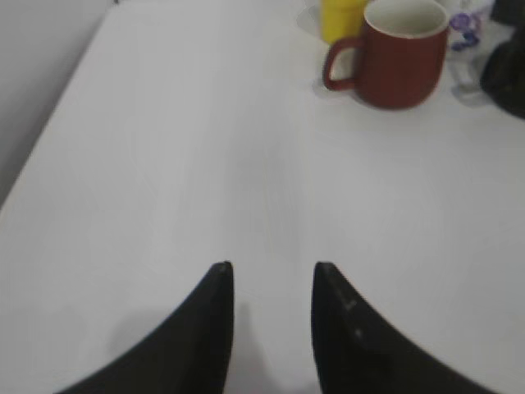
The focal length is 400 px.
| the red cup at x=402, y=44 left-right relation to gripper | Right |
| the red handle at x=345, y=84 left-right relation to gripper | Right |
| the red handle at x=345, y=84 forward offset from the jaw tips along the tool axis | 33.9cm |
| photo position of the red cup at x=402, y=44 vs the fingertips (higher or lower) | Higher |
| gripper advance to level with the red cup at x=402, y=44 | 28.1cm |
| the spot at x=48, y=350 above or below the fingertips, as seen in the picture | Below |
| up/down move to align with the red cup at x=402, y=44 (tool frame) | Up 6.1cm |
